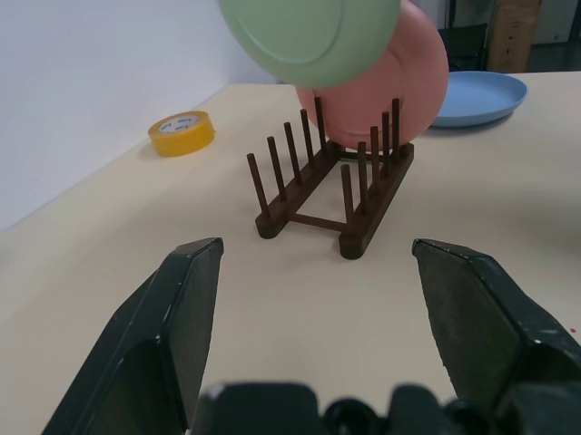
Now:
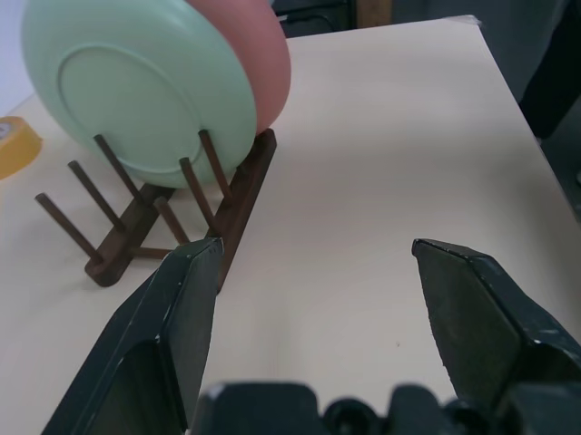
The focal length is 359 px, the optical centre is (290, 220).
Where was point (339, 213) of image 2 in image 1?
[470, 217]
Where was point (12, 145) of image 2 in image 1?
[198, 130]
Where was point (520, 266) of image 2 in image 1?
out of view
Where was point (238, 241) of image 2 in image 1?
[378, 223]
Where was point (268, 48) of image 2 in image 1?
[435, 71]
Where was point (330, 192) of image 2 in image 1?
[463, 200]
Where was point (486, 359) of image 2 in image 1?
on the gripper
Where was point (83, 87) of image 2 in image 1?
[291, 84]
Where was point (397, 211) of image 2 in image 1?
[527, 223]
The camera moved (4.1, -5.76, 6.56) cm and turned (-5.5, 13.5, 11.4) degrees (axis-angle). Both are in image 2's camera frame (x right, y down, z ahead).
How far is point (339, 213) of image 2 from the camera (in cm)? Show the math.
Same point in image 1: (470, 217)
Lens distortion: small
Without the rotation = (470, 217) rotated by (5.5, -13.5, -11.4) degrees = (368, 159)
Disparity in y = 159 - 213 = -54 px
Pixels from centre = 159 - 220 = -61 px
Depth = (focal length × move down - pixels from centre × move ahead) / disparity = (359 × (-5.76) - (-61) × 6.56) / (-54) = (-2067.84 - (-400.16)) / (-54) = -1667.68 / (-54) = 30.9 cm
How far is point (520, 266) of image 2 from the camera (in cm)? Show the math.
Same point in image 1: out of view, so can't triangulate
Estimated depth ≈ 24.3 cm
